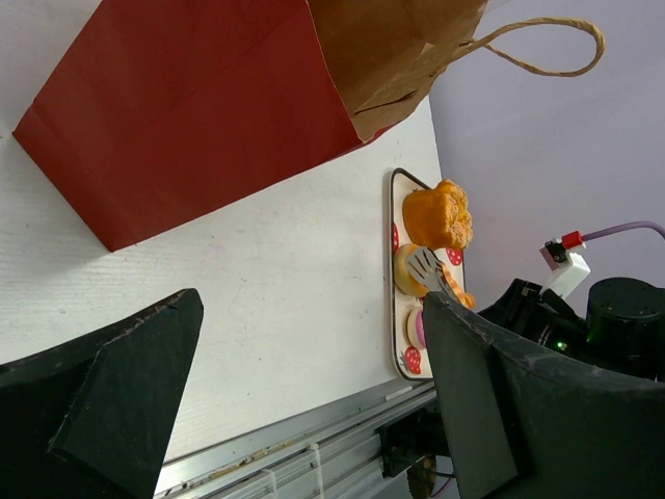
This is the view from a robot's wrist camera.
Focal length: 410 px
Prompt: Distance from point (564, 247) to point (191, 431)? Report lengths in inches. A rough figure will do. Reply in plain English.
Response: The distance is about 17 inches.

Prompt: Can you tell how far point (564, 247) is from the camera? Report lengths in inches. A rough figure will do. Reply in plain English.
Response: It's roughly 18 inches from the lens.

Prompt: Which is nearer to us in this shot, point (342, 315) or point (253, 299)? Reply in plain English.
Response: Point (253, 299) sits closer.

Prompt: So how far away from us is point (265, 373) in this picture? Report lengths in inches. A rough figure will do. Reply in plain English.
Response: I'd estimate 17 inches.

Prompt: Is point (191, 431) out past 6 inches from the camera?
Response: Yes

